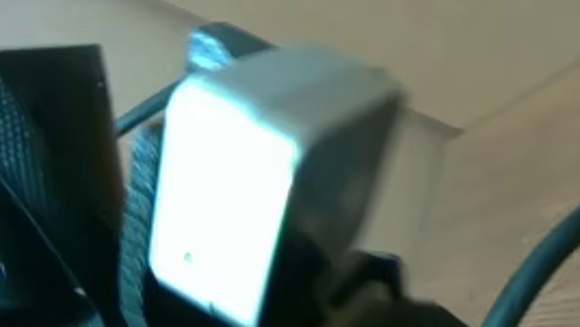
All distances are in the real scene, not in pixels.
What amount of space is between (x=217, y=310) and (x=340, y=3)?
2.285ft

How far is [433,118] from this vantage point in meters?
1.000

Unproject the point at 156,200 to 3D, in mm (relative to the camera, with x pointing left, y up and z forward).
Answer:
(25, -7, 144)

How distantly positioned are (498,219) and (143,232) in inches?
27.73

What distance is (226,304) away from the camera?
0.142 m

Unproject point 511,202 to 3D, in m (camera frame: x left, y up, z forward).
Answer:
(-0.255, -0.043, 0.780)

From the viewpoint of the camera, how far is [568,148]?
0.700m

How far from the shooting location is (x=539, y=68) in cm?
77.4

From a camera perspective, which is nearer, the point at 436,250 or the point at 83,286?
the point at 83,286

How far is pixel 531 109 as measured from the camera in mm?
815

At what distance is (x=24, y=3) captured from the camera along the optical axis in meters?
1.007

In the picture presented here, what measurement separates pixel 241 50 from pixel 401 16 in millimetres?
668

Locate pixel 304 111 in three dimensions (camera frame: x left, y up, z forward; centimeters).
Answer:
(-0.3, 0.9, 13.1)

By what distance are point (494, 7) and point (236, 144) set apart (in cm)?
63.0

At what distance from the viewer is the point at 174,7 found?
3.349 feet

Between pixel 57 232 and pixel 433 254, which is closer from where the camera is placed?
pixel 57 232

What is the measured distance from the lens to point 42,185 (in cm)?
19.0

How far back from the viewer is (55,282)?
19.9 centimetres

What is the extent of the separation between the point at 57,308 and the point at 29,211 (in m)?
0.029

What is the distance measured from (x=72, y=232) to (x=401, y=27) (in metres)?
0.657
